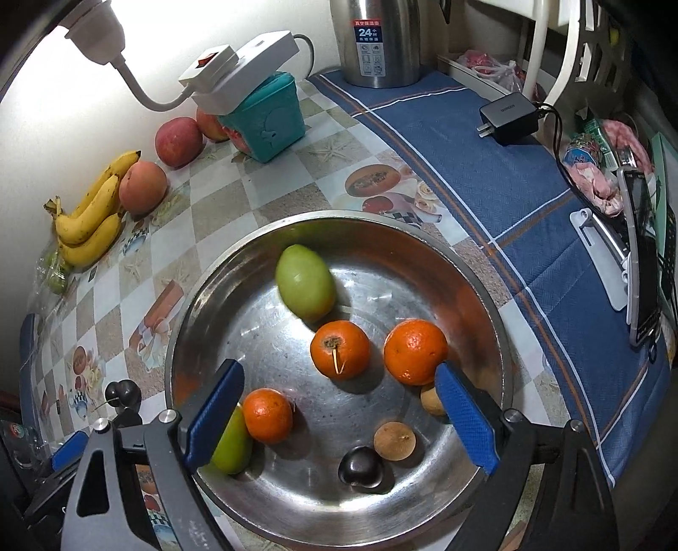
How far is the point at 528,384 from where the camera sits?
0.14 metres

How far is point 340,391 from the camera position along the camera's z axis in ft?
0.55

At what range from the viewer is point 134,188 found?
0.23 metres

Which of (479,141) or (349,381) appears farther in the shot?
(479,141)

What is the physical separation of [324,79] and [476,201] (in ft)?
1.08

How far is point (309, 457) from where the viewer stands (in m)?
0.15

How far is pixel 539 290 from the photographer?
0.540 feet

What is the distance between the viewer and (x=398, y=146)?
0.24 m

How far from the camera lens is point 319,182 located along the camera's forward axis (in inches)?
9.11

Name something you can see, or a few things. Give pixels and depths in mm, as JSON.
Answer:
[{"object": "round steel bowl", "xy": [484, 298], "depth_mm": 140}, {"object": "dark cherry", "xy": [362, 466], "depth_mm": 130}]

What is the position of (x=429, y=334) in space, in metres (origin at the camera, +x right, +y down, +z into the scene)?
(0.051, 0.024, 0.137)

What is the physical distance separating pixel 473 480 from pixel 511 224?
0.20 meters

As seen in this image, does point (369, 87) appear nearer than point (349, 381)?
No

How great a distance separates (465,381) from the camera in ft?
0.28

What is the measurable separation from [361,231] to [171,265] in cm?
19.5

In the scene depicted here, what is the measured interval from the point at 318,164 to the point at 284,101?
0.256ft

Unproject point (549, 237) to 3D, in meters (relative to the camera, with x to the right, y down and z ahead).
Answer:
(0.197, -0.051, 0.178)

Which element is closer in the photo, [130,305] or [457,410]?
[457,410]
